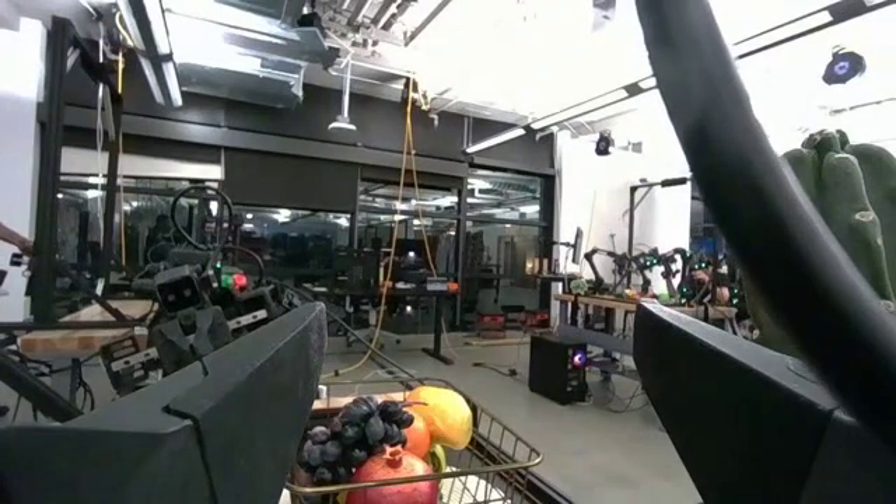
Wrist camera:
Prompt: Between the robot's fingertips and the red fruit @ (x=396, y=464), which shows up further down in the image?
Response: the red fruit @ (x=396, y=464)

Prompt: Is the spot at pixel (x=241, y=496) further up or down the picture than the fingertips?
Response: down

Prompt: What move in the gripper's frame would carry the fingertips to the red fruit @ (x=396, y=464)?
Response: left by 2.0 inches / down by 9.5 inches / forward by 7.5 inches

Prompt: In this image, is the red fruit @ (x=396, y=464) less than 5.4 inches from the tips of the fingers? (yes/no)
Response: no

